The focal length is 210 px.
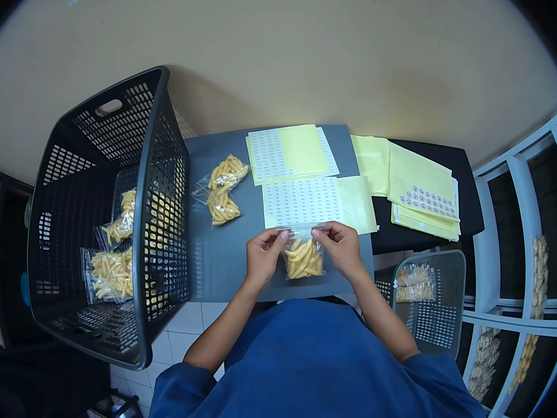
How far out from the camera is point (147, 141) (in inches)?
10.51

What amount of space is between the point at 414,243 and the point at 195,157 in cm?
76.1

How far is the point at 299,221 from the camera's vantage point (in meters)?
0.553

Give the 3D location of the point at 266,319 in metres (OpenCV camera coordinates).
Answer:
(-0.023, 0.238, 0.416)

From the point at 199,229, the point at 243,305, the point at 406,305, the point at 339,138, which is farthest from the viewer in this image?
the point at 406,305

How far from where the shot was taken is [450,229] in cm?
58.9

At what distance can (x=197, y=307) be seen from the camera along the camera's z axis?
123.6cm

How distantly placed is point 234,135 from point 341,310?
0.563 meters

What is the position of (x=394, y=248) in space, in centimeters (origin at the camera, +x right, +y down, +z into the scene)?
(38.2, 12.3, 62.0)

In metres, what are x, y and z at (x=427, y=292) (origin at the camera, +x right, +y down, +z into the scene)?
(0.738, 0.387, 0.799)

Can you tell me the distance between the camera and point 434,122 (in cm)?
68.1

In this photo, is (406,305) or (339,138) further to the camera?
(406,305)

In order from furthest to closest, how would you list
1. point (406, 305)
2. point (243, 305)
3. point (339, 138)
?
point (406, 305)
point (339, 138)
point (243, 305)

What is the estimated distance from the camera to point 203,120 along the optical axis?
55.0cm

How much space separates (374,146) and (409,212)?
254 mm

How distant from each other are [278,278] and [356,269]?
0.220 metres

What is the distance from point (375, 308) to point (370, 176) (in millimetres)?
432

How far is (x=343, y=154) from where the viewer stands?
0.592 metres

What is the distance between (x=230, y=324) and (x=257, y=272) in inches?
4.65

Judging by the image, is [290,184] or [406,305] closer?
[290,184]

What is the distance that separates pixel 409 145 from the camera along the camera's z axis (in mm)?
687

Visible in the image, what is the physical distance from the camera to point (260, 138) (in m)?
0.608
